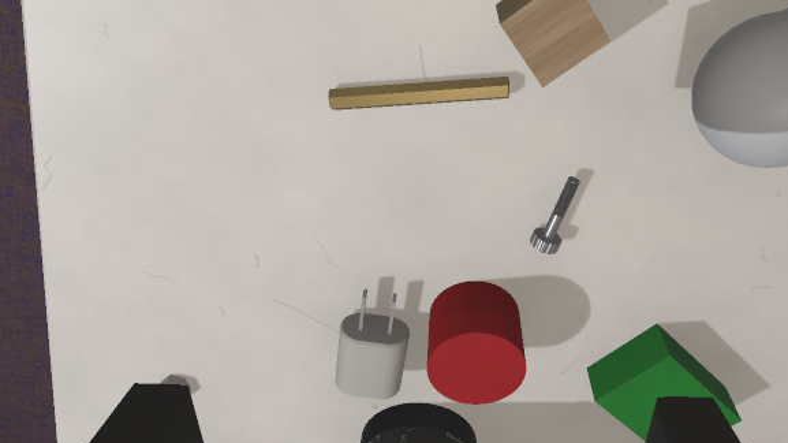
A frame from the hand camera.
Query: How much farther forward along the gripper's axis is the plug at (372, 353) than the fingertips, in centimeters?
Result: 12.5 centimeters
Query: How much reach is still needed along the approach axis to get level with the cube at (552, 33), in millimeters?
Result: 116 millimeters
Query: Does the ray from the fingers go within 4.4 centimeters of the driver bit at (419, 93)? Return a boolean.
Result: true
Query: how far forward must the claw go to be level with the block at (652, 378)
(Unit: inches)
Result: 4.9 inches
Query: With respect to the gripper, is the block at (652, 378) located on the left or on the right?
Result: right
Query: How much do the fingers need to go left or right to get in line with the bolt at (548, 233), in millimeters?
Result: right by 44 millimeters
